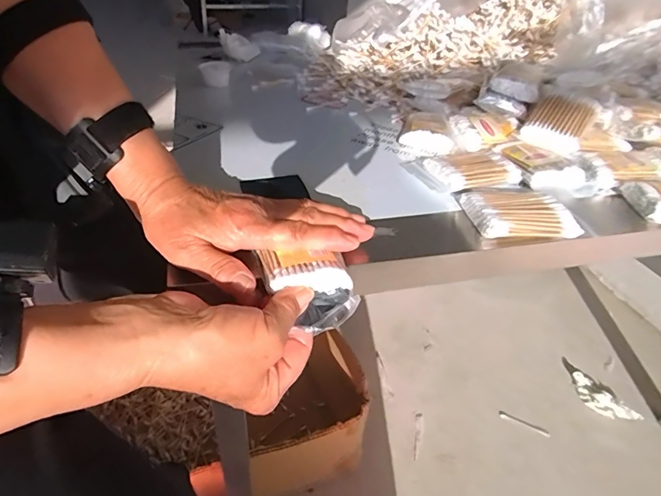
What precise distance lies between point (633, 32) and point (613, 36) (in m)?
0.03

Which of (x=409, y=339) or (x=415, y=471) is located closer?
(x=415, y=471)

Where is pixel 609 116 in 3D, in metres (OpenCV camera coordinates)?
(0.304, -0.145, 0.496)

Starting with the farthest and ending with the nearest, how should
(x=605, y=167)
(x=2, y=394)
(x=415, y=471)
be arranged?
(x=415, y=471)
(x=605, y=167)
(x=2, y=394)

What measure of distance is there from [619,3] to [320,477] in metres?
0.77

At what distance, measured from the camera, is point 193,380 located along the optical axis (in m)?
0.21

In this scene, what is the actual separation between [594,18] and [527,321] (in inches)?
23.55

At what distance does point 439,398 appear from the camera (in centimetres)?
77.6

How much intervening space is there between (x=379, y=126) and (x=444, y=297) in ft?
1.86

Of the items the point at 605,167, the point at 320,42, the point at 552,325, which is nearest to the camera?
the point at 605,167

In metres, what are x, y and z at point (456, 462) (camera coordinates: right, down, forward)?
(0.192, 0.331, 0.695)

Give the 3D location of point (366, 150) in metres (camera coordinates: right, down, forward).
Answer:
(0.039, -0.109, 0.487)

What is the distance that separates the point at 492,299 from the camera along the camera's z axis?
1001 mm

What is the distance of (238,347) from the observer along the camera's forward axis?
0.718 feet

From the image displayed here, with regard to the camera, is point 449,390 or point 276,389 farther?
point 449,390

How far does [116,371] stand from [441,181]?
0.32 metres

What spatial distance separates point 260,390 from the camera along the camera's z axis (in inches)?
9.43

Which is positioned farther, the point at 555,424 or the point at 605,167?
the point at 555,424

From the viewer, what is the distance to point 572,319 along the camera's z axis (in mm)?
959

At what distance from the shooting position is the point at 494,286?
1039 mm

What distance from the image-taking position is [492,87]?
0.53 meters

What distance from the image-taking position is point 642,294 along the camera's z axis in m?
0.95

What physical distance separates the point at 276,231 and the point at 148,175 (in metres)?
0.10
